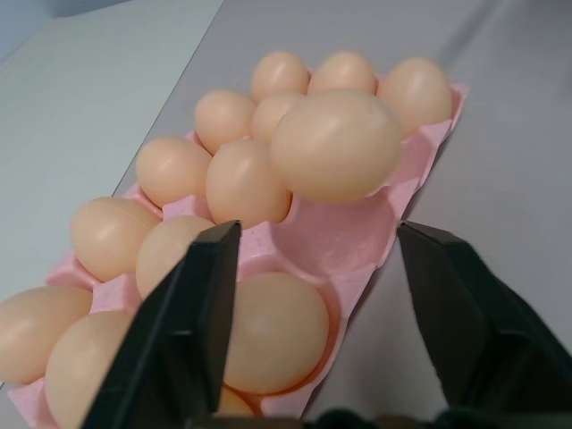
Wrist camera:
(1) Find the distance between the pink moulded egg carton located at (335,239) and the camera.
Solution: 0.150 meters
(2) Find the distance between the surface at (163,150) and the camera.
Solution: 0.172 meters
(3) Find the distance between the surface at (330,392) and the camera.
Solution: 0.128 meters
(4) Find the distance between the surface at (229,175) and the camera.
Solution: 0.147 meters
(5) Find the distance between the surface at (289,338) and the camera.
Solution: 0.106 meters
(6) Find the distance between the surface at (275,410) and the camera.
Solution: 0.103 meters
